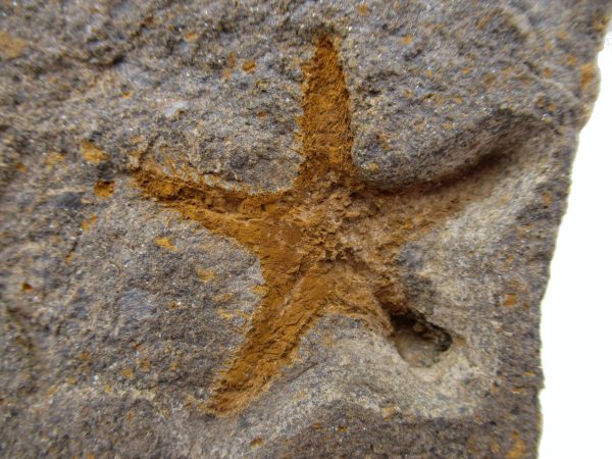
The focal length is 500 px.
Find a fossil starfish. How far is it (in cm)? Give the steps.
Location: (309, 236)
Edge pixels: (239, 410), (337, 52)
Apparent size = √((337 - 239)² + (410 - 52)²) = 371 px
True size ≈ 3.7 cm
Depth = focal length × true size / apparent size = 500 × 3.7 / 371 = 5.0 cm
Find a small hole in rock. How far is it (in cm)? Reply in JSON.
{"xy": [419, 340], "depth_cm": 5.4}
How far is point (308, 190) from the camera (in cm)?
4.9
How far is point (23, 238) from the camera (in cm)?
4.5
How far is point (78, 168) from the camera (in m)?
0.045
